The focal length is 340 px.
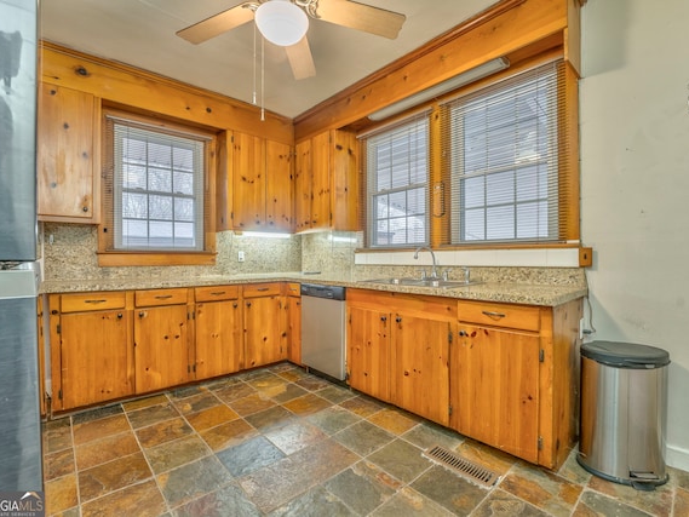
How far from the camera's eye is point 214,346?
10.4 feet

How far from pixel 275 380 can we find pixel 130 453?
1.30 m

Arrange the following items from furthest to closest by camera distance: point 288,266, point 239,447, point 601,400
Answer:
point 288,266, point 239,447, point 601,400

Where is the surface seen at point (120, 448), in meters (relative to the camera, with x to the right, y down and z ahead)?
(-1.35, 1.15, 2.11)

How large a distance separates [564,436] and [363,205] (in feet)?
8.74

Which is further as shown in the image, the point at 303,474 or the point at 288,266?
the point at 288,266

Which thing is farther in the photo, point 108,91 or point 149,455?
point 108,91

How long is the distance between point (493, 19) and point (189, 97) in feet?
9.07

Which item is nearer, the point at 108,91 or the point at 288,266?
the point at 108,91

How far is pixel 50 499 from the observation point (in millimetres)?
1675

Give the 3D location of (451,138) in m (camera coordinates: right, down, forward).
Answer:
(0.92, -1.03, 2.93)

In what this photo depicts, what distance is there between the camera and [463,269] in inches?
109

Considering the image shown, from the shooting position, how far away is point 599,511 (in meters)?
1.50

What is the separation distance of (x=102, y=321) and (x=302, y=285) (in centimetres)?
161

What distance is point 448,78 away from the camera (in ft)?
8.52

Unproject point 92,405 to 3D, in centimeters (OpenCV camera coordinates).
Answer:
(-189, 110, 264)

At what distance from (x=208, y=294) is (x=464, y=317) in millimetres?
2212

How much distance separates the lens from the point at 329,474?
1.82 metres

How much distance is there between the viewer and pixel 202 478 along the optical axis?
181 cm

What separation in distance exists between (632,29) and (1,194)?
9.48 feet

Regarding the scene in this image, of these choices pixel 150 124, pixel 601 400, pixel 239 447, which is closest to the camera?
pixel 601 400

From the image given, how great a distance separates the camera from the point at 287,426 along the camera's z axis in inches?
92.0

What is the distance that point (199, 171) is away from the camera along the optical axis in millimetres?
3766
